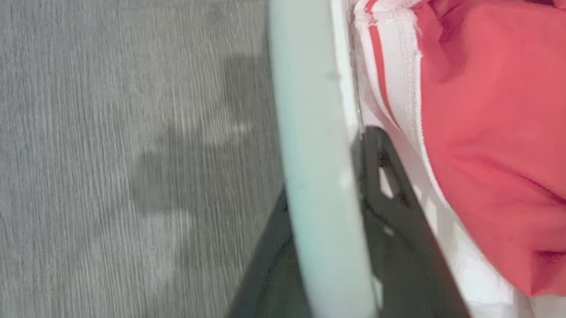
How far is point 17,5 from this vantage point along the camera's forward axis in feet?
1.20

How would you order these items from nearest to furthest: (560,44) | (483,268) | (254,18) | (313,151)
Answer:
(313,151), (560,44), (483,268), (254,18)

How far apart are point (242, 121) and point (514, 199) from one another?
0.25 meters

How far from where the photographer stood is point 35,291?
1.274 feet

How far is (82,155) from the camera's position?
377mm

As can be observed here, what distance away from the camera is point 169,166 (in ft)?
1.24

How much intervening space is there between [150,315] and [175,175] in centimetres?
10.9

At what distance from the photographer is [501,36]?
0.15 metres

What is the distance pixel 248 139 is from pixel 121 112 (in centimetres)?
9.9

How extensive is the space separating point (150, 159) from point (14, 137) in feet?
0.33

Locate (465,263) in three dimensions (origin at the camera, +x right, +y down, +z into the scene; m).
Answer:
(0.069, 0.040, 0.171)

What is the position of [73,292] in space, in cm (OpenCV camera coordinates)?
(-15.5, 9.9, 38.8)

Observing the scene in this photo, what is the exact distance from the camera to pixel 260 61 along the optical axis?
36.9 centimetres

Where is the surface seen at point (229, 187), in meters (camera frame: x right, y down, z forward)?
(-0.041, 0.021, 0.378)

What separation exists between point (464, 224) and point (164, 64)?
279mm

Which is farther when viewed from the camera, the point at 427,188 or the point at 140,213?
the point at 140,213

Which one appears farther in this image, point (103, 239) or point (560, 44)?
point (103, 239)

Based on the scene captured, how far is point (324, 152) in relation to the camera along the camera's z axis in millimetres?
67

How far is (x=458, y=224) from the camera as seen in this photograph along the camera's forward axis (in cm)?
16.4

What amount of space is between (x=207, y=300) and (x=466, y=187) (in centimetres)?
27.7

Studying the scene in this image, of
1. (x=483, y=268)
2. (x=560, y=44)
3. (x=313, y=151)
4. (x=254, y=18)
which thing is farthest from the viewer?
(x=254, y=18)

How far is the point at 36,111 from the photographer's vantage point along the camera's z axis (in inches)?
14.73

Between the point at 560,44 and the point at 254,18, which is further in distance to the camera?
the point at 254,18
